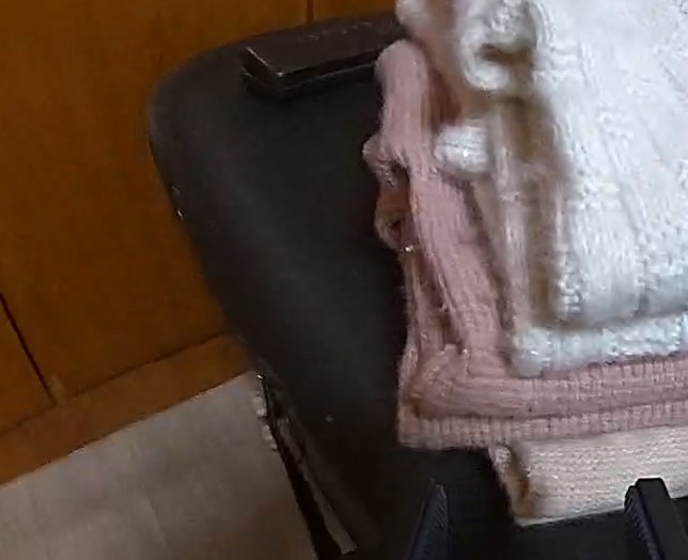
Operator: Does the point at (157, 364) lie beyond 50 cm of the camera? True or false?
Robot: true
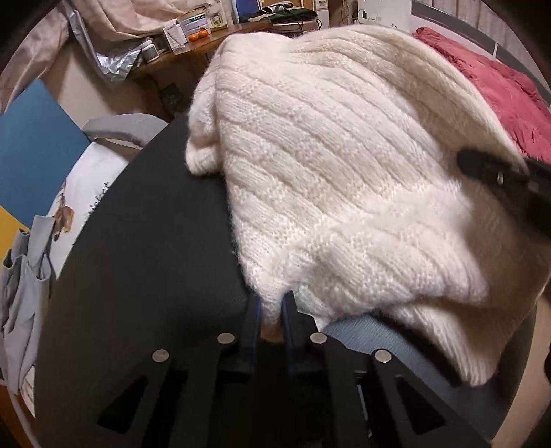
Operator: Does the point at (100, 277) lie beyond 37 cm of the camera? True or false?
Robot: false
